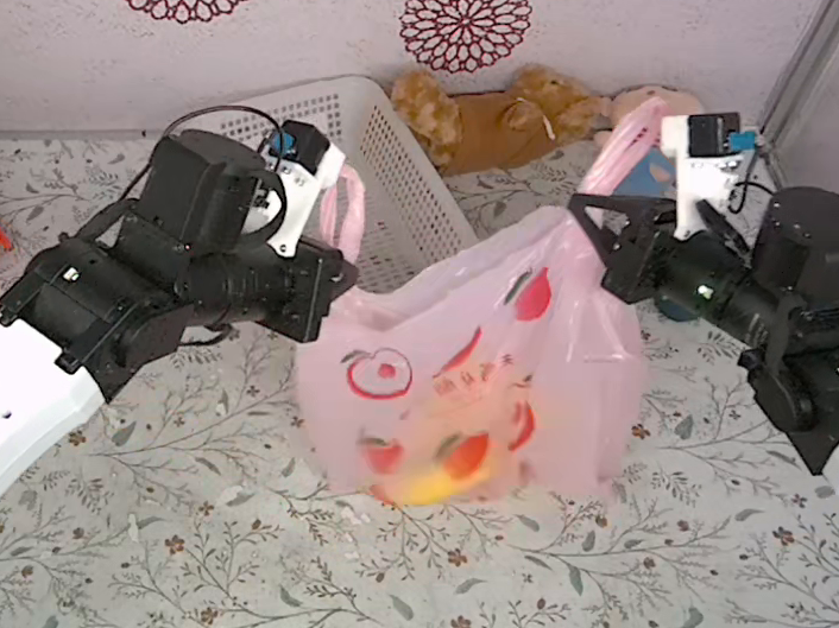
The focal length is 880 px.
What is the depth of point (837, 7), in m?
1.096
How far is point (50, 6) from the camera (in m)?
1.116
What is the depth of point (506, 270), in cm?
74.3
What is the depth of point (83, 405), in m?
0.482
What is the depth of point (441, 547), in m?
0.875
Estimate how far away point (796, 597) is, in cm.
84.5
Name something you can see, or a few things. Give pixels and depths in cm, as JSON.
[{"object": "brown teddy bear", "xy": [543, 108], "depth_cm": 113.6}]
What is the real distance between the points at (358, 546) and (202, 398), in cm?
23.5
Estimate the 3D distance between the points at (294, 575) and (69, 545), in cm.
22.6
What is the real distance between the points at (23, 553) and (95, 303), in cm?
51.5
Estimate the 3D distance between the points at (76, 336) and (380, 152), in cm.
73.2
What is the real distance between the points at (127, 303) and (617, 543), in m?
0.636
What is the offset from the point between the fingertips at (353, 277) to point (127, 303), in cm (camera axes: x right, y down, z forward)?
-13.2, -0.1, -22.9
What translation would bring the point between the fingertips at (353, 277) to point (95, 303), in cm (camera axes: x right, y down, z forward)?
-15.0, 0.0, -22.6
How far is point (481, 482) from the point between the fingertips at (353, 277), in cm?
28.1
